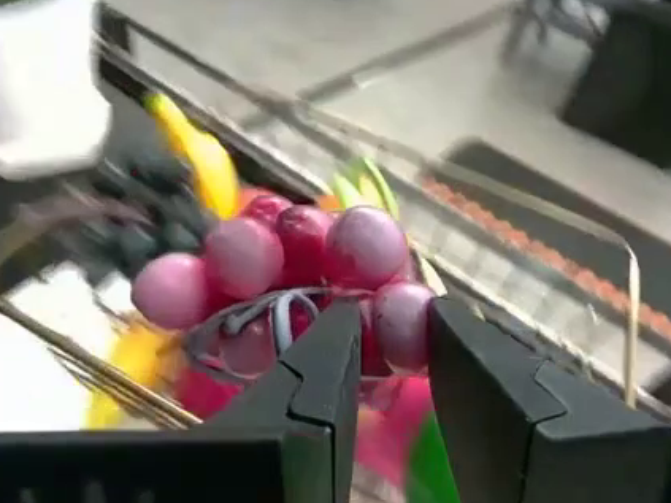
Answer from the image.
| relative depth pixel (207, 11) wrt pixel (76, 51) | 222 centimetres |
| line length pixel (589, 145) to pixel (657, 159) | 31 centimetres |
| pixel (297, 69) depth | 235 centimetres |
